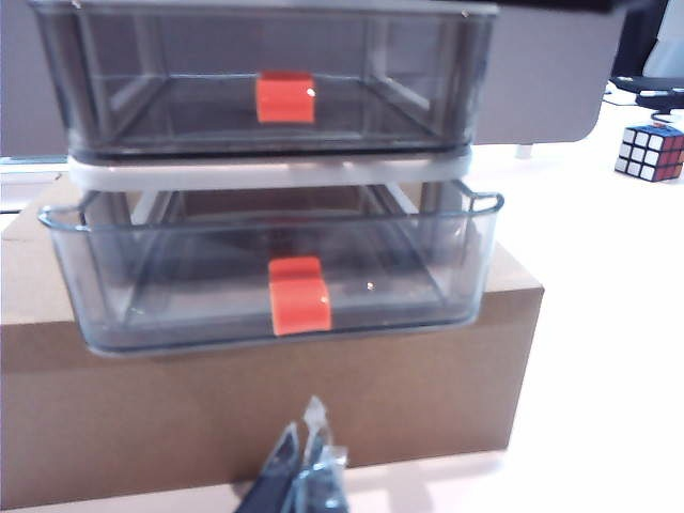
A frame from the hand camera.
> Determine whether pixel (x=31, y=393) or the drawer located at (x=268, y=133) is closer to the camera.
The nearer one is the drawer located at (x=268, y=133).
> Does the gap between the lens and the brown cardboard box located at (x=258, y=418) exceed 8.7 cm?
Yes
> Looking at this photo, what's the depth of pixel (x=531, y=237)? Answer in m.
Close to 0.472 m.
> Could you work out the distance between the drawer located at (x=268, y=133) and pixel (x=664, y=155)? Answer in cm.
Close to 57.8 cm.
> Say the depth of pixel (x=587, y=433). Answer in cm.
It's about 24.9 cm away.
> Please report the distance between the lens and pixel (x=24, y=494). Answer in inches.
I'd say 8.0 in.
